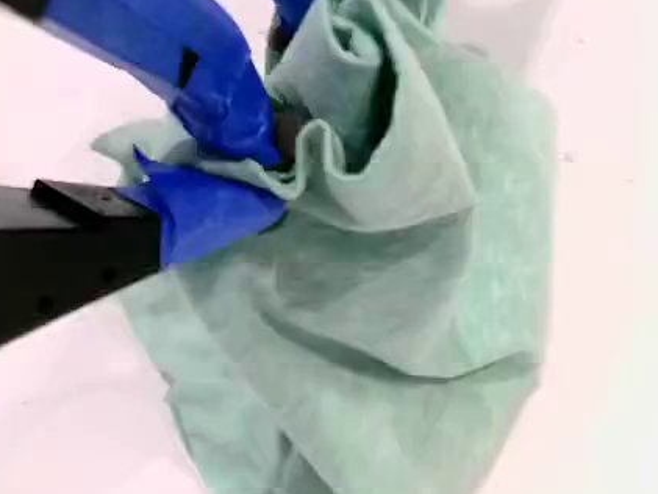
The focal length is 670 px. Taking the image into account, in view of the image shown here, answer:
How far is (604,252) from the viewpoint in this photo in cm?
19.3

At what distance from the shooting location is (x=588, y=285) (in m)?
0.192

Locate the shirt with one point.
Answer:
(386, 308)

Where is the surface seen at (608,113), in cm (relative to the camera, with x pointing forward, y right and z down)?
(20.8, 8.8, -4.6)

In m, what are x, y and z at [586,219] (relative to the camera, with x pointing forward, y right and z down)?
(0.199, 0.076, -0.009)

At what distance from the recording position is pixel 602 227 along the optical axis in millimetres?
196

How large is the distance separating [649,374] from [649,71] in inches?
4.05

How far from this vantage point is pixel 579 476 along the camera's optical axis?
176 millimetres

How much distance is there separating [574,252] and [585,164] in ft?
0.104

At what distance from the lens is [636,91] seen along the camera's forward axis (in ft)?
0.679

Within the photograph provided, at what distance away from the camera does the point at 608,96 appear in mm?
210

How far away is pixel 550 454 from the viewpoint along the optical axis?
18.0 cm

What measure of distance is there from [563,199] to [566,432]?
0.073 meters

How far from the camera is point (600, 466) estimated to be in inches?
6.88
